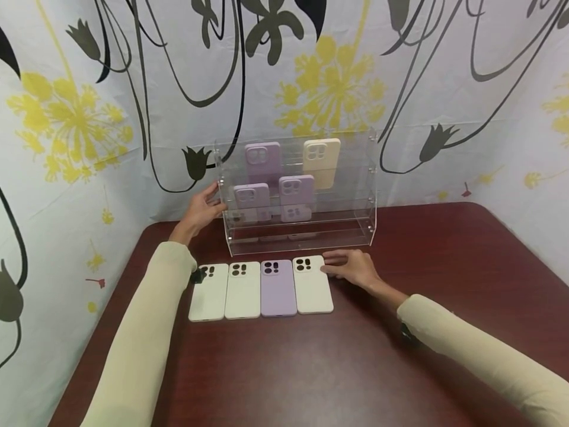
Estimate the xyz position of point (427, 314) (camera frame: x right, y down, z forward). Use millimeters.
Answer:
(225, 176, 462)

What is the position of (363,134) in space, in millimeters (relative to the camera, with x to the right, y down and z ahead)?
(182, -203, 670)

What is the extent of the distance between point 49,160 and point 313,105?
1.774ft

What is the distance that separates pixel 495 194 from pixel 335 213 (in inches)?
17.08

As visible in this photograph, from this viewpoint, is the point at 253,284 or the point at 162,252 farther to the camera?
the point at 253,284

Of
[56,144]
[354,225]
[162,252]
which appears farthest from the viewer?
[354,225]

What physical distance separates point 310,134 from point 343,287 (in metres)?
0.40

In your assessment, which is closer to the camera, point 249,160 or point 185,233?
point 185,233

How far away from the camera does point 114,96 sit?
0.59 meters

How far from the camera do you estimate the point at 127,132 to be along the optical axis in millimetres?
647

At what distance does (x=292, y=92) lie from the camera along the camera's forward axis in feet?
2.00

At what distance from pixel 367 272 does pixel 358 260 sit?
0.04 metres

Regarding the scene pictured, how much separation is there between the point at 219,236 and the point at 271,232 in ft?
0.47

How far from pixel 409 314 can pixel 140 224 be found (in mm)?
714

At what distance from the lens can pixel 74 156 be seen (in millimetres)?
569

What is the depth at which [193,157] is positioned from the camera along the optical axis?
680mm

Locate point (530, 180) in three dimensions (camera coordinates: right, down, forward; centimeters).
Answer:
(57.7, -8.7, 70.3)

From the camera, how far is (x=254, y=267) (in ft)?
2.23

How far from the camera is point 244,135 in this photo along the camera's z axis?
66.7cm

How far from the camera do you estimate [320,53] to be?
563mm

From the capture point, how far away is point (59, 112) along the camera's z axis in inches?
20.19

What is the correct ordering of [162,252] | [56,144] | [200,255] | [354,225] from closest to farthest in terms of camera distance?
[162,252], [56,144], [200,255], [354,225]

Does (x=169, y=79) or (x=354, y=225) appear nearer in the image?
(x=169, y=79)
